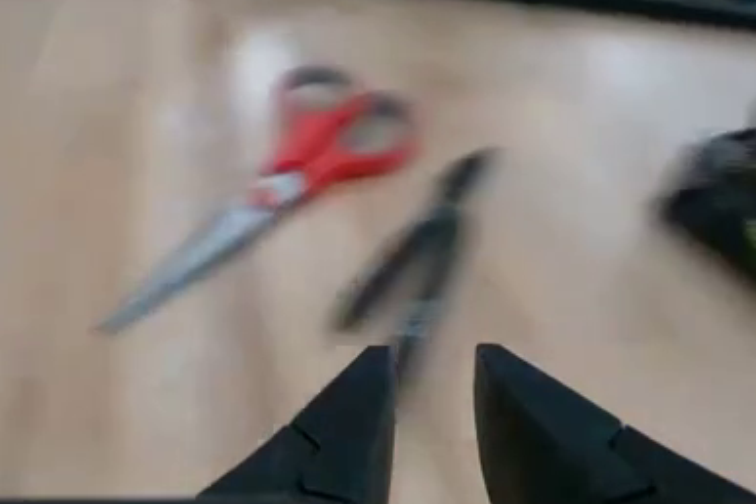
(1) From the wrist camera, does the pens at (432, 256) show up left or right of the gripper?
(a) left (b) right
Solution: b
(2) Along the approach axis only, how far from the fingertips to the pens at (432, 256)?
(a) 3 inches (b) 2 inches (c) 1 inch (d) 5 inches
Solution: d
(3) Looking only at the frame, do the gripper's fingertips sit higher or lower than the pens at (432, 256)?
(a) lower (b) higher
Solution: a
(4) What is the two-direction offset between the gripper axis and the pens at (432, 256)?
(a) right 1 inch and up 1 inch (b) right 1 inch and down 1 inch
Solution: b
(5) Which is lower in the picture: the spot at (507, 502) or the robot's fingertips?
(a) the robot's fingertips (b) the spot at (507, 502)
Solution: b
